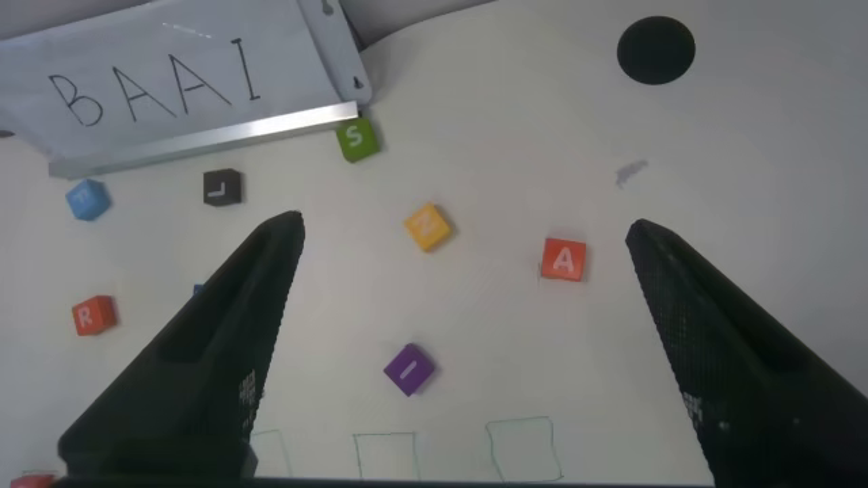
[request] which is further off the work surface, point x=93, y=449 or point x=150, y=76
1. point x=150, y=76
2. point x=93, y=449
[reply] 2
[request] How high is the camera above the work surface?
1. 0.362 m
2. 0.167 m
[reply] 1
